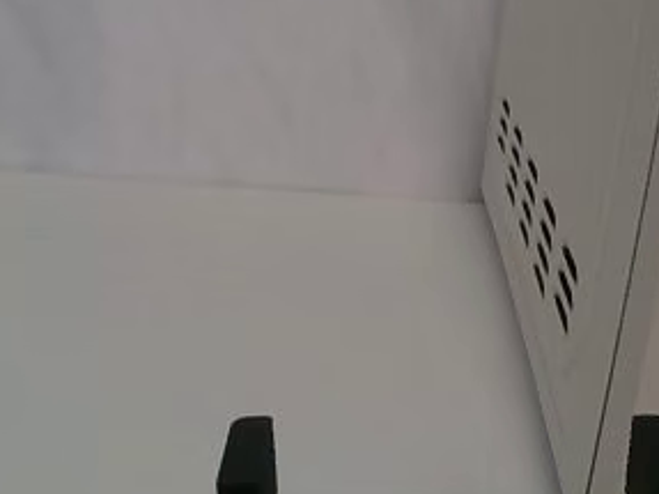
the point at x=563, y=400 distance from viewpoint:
29.9 centimeters
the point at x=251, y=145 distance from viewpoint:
54.0 centimeters
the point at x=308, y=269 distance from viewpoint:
46.2 centimeters
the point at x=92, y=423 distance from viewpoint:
34.9 centimeters
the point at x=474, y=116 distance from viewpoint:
52.1 centimeters
